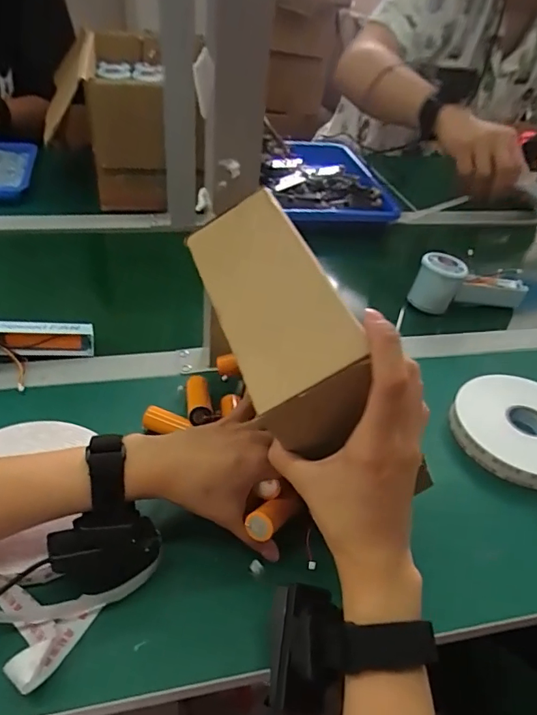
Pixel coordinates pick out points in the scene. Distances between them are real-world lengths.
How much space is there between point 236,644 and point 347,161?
0.897 m

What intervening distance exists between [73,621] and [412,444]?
248 millimetres

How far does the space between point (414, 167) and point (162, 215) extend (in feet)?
1.739

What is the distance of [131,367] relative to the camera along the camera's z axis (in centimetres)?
51.7

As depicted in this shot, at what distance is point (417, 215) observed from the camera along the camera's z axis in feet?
2.921

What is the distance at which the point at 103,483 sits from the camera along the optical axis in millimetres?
316

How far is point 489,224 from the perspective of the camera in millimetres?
929

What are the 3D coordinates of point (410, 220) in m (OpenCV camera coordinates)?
(0.239, -0.221, 0.888)

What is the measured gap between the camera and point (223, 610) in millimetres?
324

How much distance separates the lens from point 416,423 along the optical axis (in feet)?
0.846

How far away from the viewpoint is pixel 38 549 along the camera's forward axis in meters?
0.326

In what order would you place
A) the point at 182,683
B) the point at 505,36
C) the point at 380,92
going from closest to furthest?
1. the point at 182,683
2. the point at 380,92
3. the point at 505,36

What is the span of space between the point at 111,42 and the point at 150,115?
44.3 cm

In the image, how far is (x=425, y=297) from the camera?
67.9cm

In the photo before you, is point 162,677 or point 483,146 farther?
point 483,146

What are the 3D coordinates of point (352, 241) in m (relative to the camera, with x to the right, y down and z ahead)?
(0.133, -0.176, 0.836)

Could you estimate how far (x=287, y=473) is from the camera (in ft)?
0.948

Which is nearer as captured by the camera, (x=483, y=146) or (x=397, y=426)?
(x=397, y=426)

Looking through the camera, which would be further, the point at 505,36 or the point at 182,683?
the point at 505,36

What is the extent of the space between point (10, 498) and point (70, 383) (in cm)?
19.1

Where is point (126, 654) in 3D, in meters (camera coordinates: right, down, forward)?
(-0.091, 0.192, 0.290)

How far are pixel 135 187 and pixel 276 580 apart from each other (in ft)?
2.058

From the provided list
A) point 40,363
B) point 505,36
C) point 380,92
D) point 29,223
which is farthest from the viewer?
point 505,36
